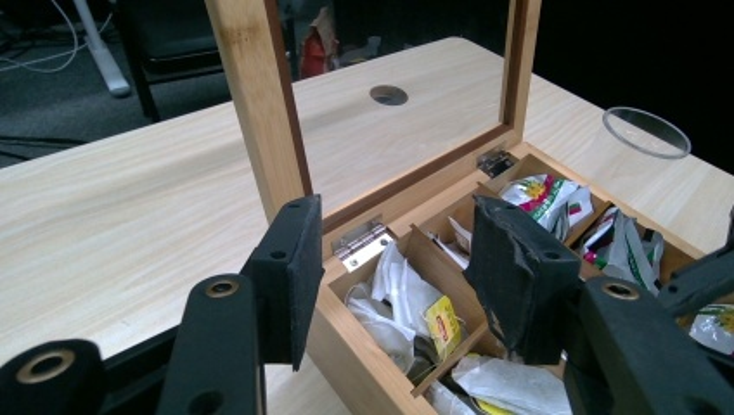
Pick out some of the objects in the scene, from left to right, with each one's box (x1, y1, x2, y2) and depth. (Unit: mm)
1. black chair: [111, 0, 296, 121], 933 mm
2. wooden tea box: [208, 0, 703, 413], 231 mm
3. tea bag: [344, 282, 415, 374], 183 mm
4. tea bag: [372, 240, 441, 337], 206 mm
5. tea bag: [448, 216, 473, 254], 253 mm
6. tea bag: [452, 354, 571, 415], 175 mm
7. tea bag: [500, 175, 578, 232], 290 mm
8. tea bag: [568, 187, 594, 227], 276 mm

